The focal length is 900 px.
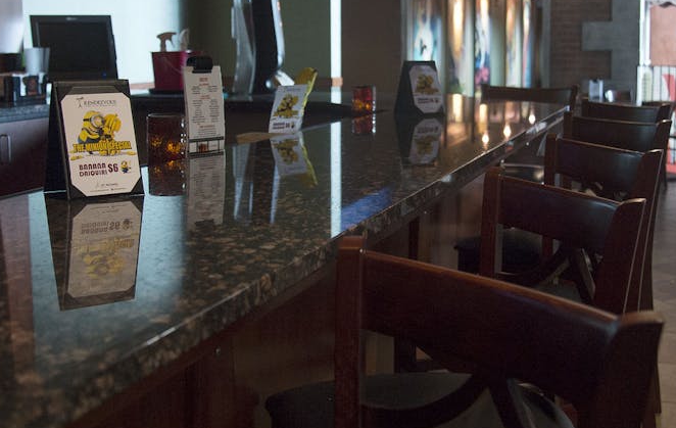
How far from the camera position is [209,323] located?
916mm

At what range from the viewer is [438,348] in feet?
3.22

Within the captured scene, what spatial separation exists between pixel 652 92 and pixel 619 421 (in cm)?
899

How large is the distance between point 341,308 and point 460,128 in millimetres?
1864

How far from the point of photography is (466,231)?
121 inches

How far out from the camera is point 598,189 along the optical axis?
2.29 meters

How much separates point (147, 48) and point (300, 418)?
578 cm

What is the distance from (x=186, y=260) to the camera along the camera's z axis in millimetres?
1115

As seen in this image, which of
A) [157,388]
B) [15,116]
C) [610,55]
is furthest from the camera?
[610,55]

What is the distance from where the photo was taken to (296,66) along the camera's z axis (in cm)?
721

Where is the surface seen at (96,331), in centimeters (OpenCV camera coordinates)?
(-22, 11, 85)

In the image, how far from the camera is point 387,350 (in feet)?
7.30

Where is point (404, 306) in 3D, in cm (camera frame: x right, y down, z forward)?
(7, 10, 101)

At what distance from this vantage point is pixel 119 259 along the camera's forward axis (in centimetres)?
113

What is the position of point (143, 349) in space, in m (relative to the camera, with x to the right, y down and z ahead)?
(-0.17, 0.12, 0.81)

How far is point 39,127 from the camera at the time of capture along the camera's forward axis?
420cm

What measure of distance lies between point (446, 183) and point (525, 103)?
2.44 meters

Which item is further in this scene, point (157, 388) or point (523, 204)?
point (523, 204)

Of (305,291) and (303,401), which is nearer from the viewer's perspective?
(303,401)

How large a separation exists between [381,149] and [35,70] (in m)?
2.93

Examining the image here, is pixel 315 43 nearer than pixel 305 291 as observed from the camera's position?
No

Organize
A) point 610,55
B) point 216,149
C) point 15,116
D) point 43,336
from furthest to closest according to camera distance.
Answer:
point 610,55, point 15,116, point 216,149, point 43,336

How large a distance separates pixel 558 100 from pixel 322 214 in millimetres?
3439
